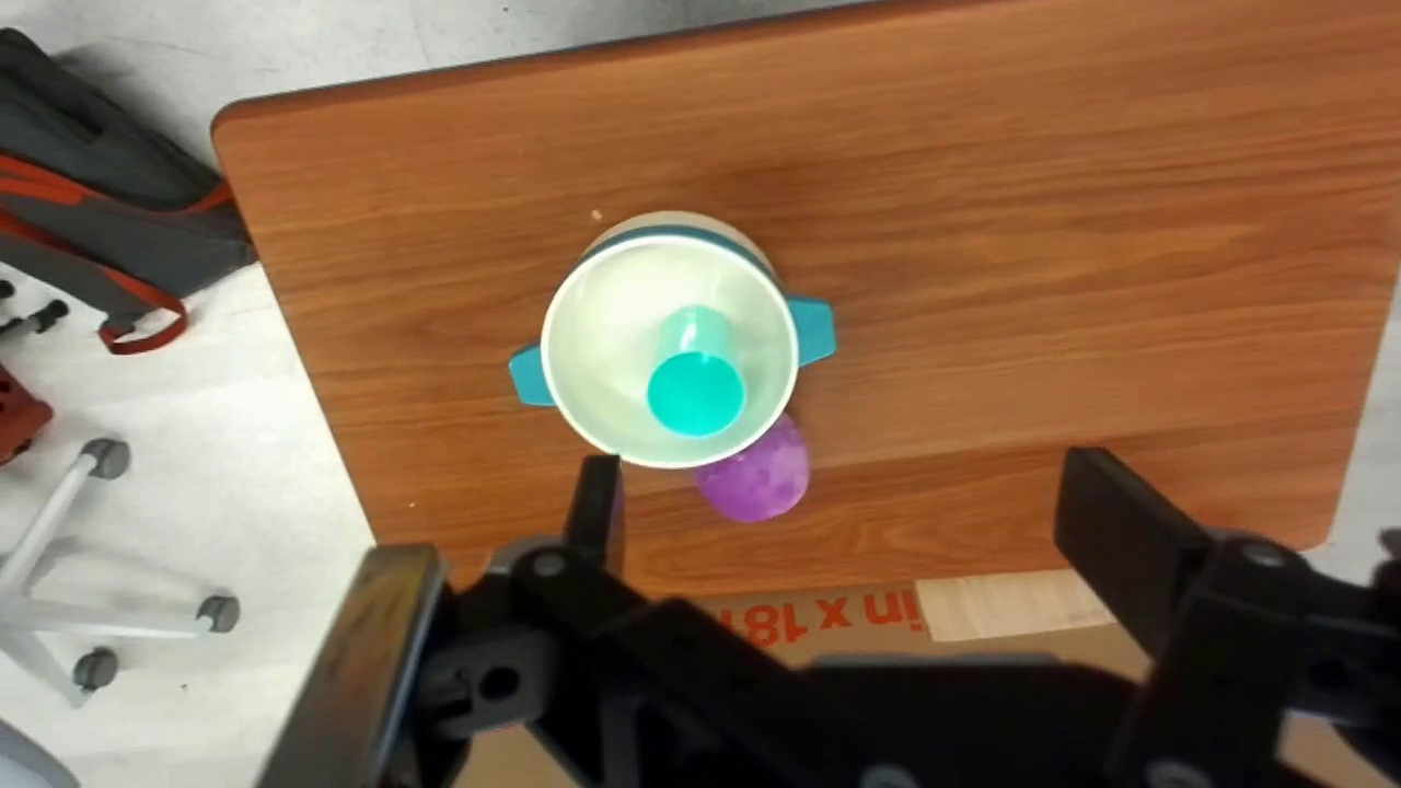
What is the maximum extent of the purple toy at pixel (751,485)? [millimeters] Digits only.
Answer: 61
